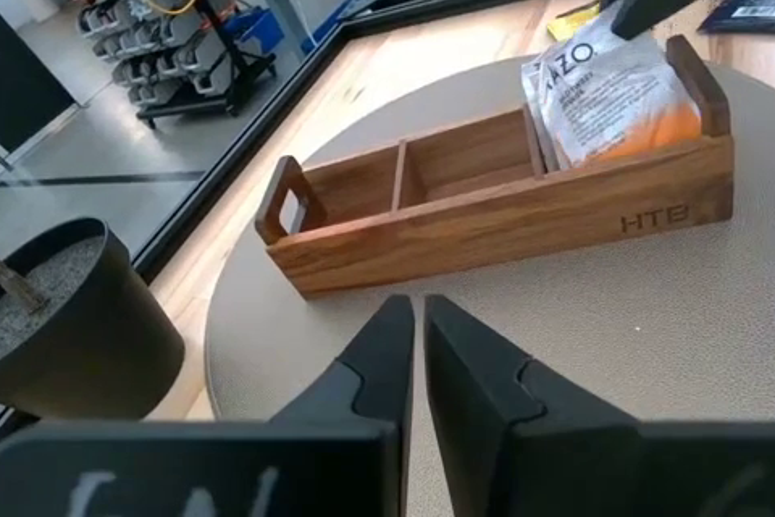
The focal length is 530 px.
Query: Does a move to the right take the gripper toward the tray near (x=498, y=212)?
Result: yes
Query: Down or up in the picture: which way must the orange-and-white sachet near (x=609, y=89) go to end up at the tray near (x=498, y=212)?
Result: down
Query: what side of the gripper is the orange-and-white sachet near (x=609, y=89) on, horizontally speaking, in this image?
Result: right
